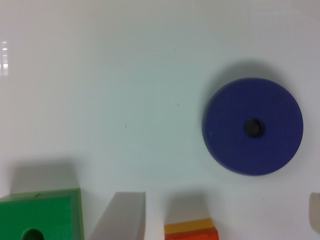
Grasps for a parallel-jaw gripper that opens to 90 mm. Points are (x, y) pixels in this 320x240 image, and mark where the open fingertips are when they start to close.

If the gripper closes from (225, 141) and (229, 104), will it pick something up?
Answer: No

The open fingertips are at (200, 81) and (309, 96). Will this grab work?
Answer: No

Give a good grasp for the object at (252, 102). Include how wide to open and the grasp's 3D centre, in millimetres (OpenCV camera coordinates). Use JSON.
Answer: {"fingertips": [[245, 181], [253, 72]], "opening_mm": 90, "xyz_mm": [73, 6, 253]}

